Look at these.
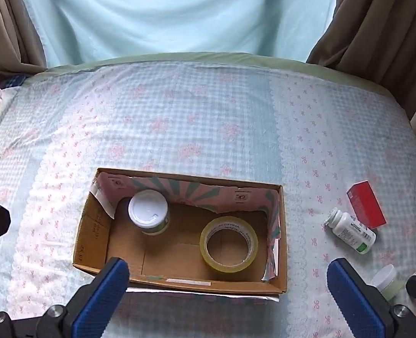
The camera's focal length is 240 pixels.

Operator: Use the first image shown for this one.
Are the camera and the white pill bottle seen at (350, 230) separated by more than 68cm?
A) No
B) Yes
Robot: A) No
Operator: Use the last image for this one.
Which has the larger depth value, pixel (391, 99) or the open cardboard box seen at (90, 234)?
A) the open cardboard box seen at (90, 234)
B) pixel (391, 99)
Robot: B) pixel (391, 99)
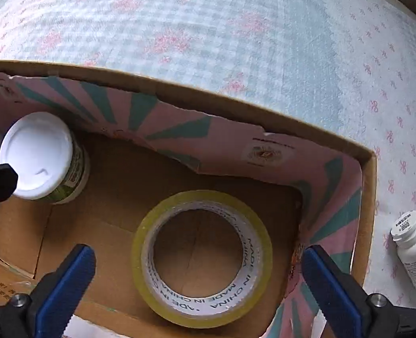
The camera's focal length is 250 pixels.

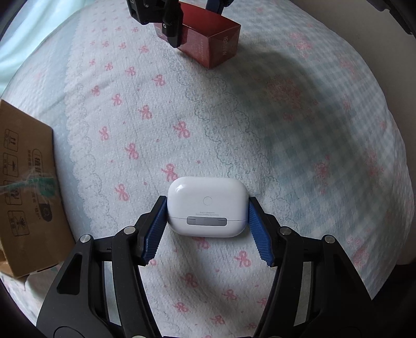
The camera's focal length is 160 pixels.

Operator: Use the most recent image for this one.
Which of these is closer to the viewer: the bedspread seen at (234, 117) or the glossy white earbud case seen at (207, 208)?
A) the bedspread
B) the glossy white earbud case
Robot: B) the glossy white earbud case
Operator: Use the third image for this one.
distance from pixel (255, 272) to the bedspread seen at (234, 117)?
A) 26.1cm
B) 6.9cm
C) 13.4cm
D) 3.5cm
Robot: C) 13.4cm
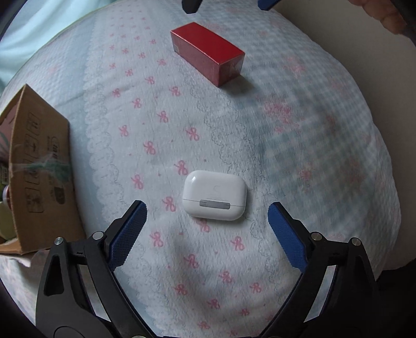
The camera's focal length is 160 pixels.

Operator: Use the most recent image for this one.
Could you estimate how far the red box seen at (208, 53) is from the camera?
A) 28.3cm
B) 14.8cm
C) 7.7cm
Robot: B) 14.8cm
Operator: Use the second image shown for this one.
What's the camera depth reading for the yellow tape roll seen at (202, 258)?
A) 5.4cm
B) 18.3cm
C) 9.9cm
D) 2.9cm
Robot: B) 18.3cm
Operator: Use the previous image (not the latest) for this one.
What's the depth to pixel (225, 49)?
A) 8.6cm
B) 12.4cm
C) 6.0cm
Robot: B) 12.4cm
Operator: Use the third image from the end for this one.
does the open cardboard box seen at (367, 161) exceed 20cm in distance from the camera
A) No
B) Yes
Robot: A) No
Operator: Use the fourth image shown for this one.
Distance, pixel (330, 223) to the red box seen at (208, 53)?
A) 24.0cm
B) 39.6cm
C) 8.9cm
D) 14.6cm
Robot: A) 24.0cm
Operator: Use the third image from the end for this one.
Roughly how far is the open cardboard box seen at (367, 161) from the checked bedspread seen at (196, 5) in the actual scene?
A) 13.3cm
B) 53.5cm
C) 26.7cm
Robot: C) 26.7cm
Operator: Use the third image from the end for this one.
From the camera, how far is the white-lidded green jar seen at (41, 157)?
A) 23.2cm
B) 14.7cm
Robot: B) 14.7cm
